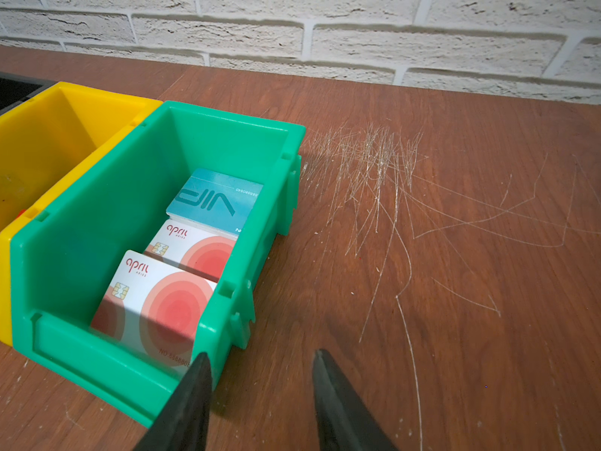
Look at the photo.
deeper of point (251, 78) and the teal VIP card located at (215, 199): point (251, 78)
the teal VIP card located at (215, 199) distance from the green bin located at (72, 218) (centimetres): 9.9
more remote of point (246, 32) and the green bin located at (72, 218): point (246, 32)
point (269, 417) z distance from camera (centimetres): 14.6
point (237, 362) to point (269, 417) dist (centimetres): 3.4
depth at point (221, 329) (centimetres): 9.8
